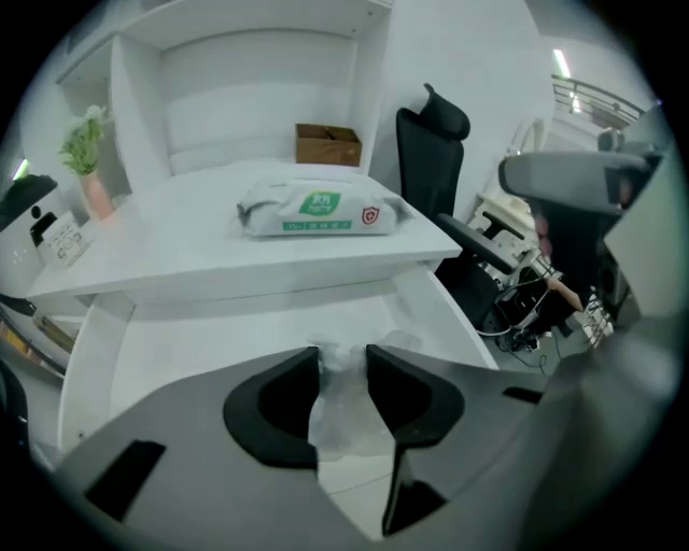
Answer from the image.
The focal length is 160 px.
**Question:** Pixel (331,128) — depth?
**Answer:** 0.424 metres.

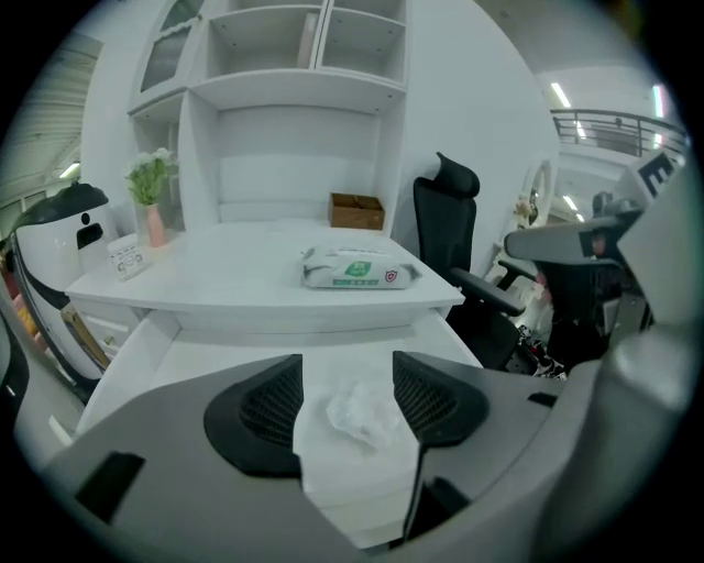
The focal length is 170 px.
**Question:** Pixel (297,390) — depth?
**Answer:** 0.083 metres.

